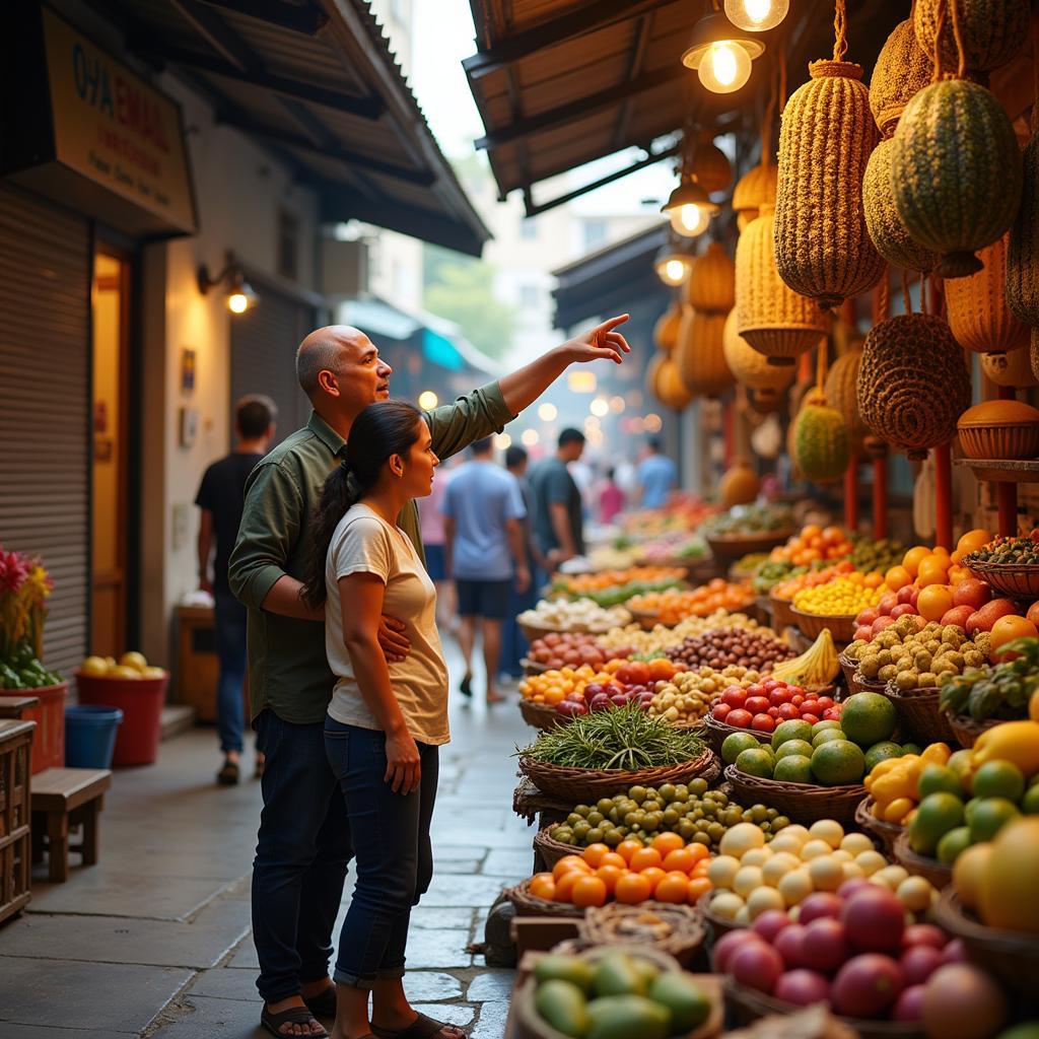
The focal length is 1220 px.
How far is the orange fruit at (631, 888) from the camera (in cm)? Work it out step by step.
Edges: (614, 888), (653, 888)
Real size ≈ 9.0 cm
Size in pixels = 653 − 614 = 39 px
Depth = focal length × real size ÷ size in pixels = 1220 × 9.0 ÷ 39 = 281.5 cm
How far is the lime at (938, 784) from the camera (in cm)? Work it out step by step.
Edges: (917, 789), (965, 789)
Real size ≈ 9.5 cm
Size in pixels = 965 − 917 = 48 px
Depth = focal length × real size ÷ size in pixels = 1220 × 9.5 ÷ 48 = 241.5 cm
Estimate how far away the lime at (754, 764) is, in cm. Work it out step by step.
Edges: (734, 764), (775, 764)
Real size ≈ 11.4 cm
Size in pixels = 775 − 734 = 41 px
Depth = focal length × real size ÷ size in pixels = 1220 × 11.4 ÷ 41 = 339.2 cm
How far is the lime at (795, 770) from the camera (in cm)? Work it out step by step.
Edges: (773, 776), (813, 776)
Real size ≈ 10.8 cm
Size in pixels = 813 − 773 = 40 px
Depth = focal length × real size ÷ size in pixels = 1220 × 10.8 ÷ 40 = 329.4 cm
